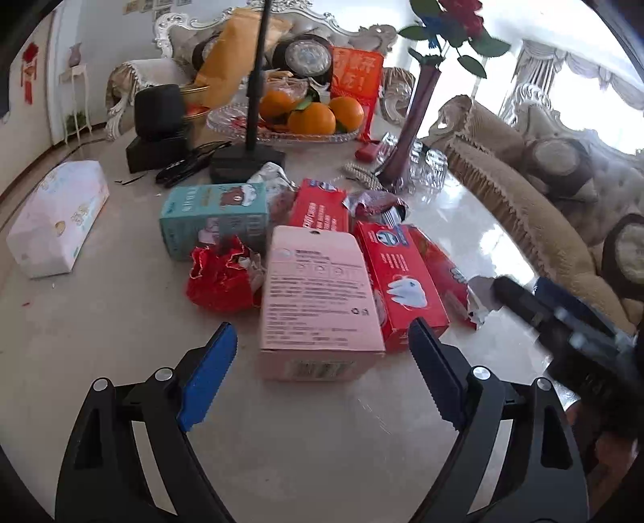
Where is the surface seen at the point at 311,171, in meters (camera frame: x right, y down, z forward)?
(-0.014, -0.128, 0.337)

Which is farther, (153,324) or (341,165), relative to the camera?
(341,165)

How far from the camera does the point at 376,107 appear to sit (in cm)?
101.0

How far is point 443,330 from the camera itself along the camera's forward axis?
0.496 feet

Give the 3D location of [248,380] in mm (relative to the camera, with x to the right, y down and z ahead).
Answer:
(-44, 73, 134)

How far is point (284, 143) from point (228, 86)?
11.53 inches

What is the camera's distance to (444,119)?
1.04m

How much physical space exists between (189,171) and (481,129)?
4.147 feet

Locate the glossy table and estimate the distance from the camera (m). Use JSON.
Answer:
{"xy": [475, 225], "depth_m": 0.332}

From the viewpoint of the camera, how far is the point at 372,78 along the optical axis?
0.37 meters

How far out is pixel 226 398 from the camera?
12.3cm

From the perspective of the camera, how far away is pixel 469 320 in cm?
19.7

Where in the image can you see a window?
(578, 100)

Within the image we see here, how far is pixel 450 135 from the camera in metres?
0.98

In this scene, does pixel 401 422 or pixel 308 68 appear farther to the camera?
pixel 308 68

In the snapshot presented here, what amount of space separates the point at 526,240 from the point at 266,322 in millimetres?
837

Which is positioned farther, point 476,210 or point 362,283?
point 476,210

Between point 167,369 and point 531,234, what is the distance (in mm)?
889

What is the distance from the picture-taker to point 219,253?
16.4cm
